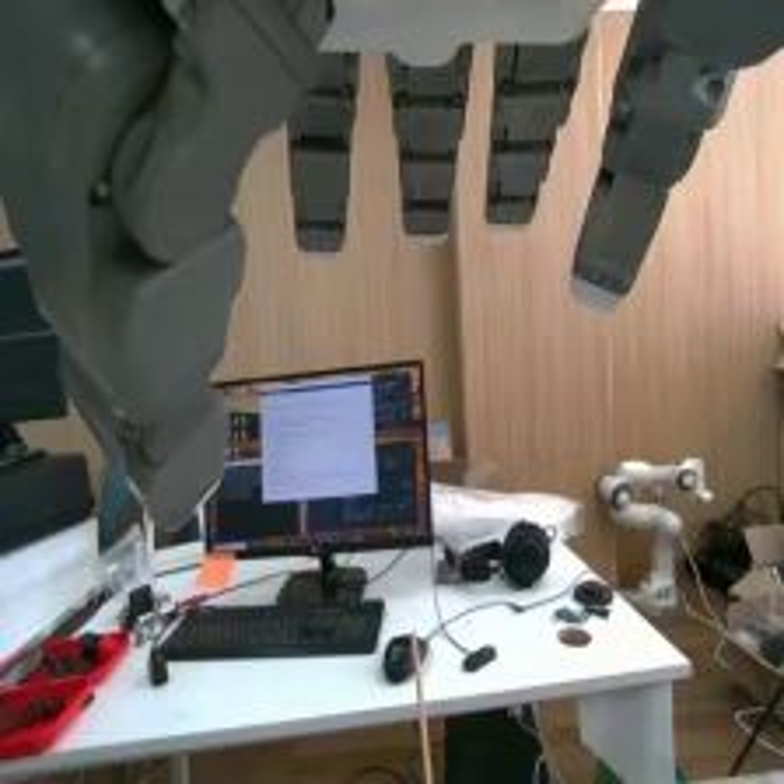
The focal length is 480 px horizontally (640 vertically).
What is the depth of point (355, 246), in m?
2.862
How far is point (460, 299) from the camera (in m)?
2.712
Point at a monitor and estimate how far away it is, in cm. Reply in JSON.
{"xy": [348, 470], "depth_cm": 112.4}
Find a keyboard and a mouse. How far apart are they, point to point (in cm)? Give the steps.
Keyboard: at (316, 631), depth ≈ 94.4 cm
Mouse: at (397, 656), depth ≈ 81.9 cm
Difference in the image plane ≈ 16.0 cm
Depth difference = 94.4 − 81.9 = 12.5 cm
Distance = √(difference in the image plane² + depth difference²) = √(16.0² + 12.5²) = 20.3 cm
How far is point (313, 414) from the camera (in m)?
1.144
